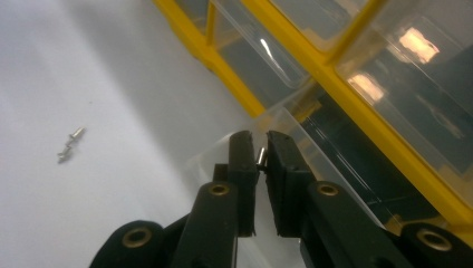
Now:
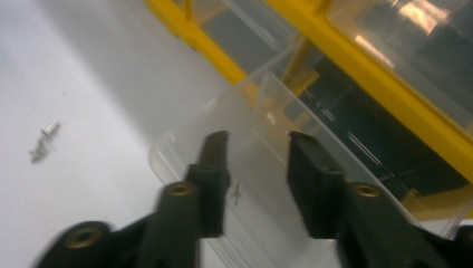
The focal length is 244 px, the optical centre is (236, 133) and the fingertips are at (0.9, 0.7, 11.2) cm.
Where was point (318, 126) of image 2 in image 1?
[316, 151]
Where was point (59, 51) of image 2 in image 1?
[86, 61]
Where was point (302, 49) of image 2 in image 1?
[311, 88]
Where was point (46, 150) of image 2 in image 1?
[72, 153]
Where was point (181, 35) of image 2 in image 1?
[200, 57]
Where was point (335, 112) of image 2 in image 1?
[332, 139]
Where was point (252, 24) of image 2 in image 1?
[270, 62]
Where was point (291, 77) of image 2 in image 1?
[298, 107]
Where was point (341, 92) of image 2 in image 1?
[339, 121]
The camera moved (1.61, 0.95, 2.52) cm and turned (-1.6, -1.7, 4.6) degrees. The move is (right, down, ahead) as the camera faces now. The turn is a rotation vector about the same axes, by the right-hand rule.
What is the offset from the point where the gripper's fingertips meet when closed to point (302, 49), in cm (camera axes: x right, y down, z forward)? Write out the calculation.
Same point in image 1: (311, 88)
Lens distortion: small
Corrected for the turn = (311, 88) rotated by (1.6, 1.7, -4.6) degrees = (315, 74)
Parallax in y = 74 − 49 = 25 px
Pixels from centre = 74 − 133 = -59 px
Depth = (focal length × move down − pixels from centre × move ahead) / parallax = (244 × 0.95 − (-59) × 2.52) / 25 = (231.8 − (-148.68)) / 25 = 380.48 / 25 = 15.2 cm
Right of the camera = (x − centre x) × depth / focal length = (302 − 236) × 15.2 / 244 = 4.1 cm
Down from the camera = (y − centre y) × depth / focal length = (49 − 133) × 15.2 / 244 = -5.2 cm
From the fingertips = (right, down, depth) − fingertips = (4.1, -5.2, 15.2) − (0.9, 0.7, 11.2) = (3.2, -5.9, 4.0) cm
Between the fingers? no
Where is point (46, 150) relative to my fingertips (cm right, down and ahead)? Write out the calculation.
Same point in image 1: (72, 153)
Lens distortion: small
Corrected for the turn = (72, 153) rotated by (1.6, 1.7, -4.6) degrees = (85, 158)
Parallax in x = 85 − 46 = 39 px
Pixels from centre = 85 − 236 = -151 px
Depth = (focal length × move right − pixels from centre × move ahead) / parallax = (244 × 1.61 − (-151) × 2.52) / 39 = (392.84 − (-380.52)) / 39 = 773.36 / 39 = 19.8 cm
Right of the camera ≈ -15.6 cm
Down from the camera ≈ 1.4 cm
From the fingertips = (right, down, depth) − fingertips = (-15.6, 1.4, 19.8) − (0.9, 0.7, 11.2) = (-16.5, 0.7, 8.6) cm
Between the fingers? no
